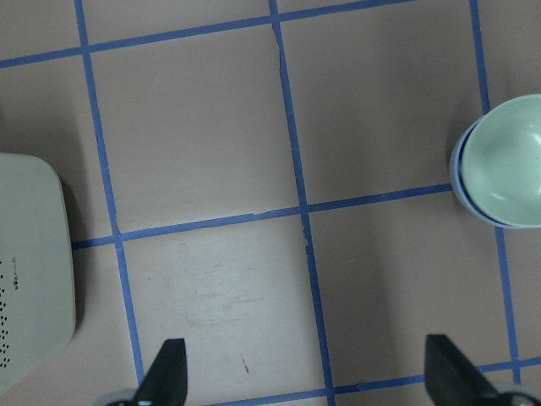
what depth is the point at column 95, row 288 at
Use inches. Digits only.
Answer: 20.0
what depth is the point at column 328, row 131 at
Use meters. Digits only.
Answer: 0.493
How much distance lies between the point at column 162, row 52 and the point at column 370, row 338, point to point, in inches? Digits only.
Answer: 17.7
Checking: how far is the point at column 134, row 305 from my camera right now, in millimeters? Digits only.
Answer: 508
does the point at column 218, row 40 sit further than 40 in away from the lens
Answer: nope
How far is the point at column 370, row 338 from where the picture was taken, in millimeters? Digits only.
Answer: 504
